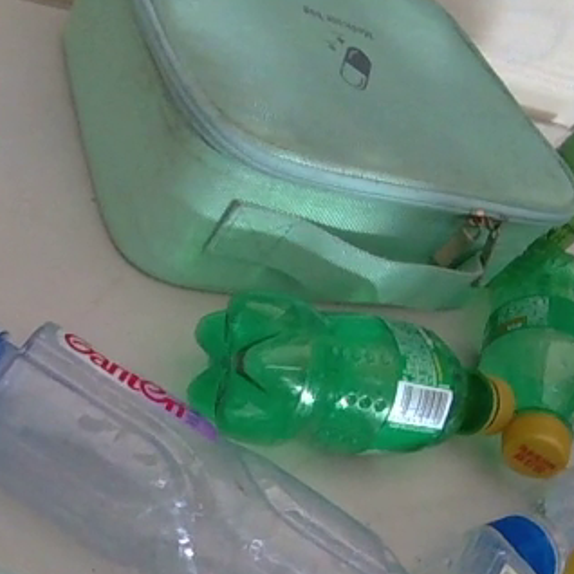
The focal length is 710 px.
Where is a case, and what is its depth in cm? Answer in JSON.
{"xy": [298, 125], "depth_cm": 30.5}
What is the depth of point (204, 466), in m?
0.224
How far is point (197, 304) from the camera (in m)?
0.345
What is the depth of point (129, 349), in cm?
30.9
